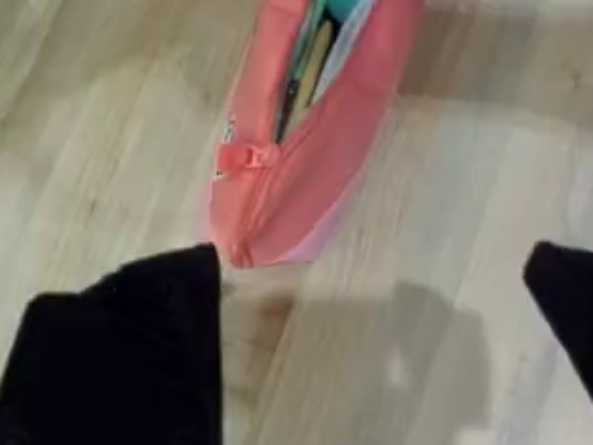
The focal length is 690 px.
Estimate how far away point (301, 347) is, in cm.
43.0
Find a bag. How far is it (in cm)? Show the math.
Position in the image: (291, 151)
Edges: (246, 59), (388, 106)
Apparent size = √((388 - 246)² + (106 - 59)²) = 150 px
True size ≈ 8.4 cm
Distance from the camera = focal length × true size / apparent size = 690 × 8.4 / 150 = 38.6 cm
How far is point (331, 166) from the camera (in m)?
0.391
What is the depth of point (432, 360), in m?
0.421
